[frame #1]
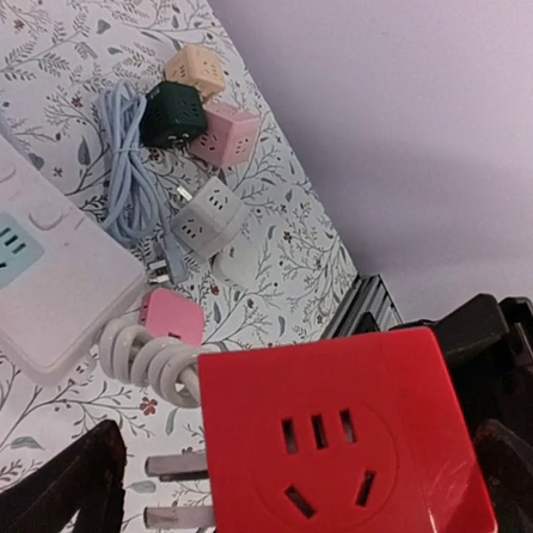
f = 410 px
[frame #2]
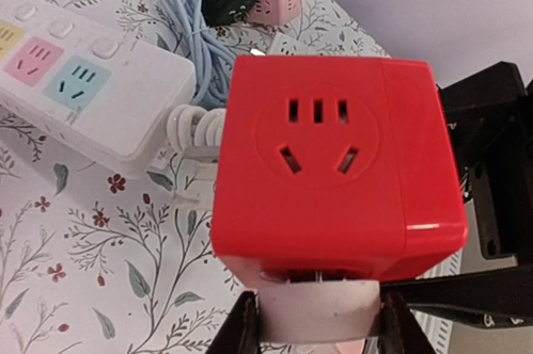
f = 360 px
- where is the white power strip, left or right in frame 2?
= left
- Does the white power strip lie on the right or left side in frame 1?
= left
